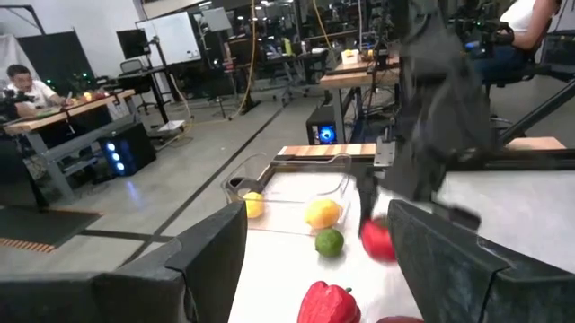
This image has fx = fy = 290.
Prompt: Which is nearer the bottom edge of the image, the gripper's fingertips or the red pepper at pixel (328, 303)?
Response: The red pepper at pixel (328, 303).

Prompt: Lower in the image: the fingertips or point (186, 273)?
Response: Point (186, 273).

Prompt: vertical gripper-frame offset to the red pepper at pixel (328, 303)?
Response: Down: 23.5 cm.

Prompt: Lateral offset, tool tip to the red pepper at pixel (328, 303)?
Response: Right: 3.7 cm.

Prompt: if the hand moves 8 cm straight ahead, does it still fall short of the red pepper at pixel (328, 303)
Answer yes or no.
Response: Yes.

